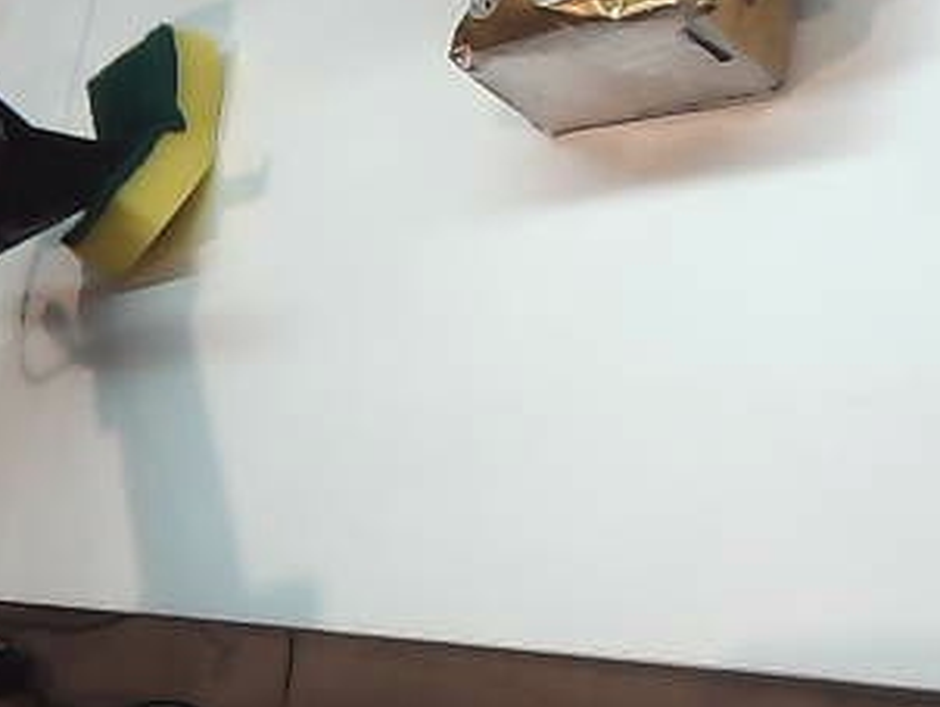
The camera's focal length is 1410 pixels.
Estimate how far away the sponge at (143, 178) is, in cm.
63.8
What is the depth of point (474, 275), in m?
0.504
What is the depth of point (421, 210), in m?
0.532
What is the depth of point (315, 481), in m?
0.535
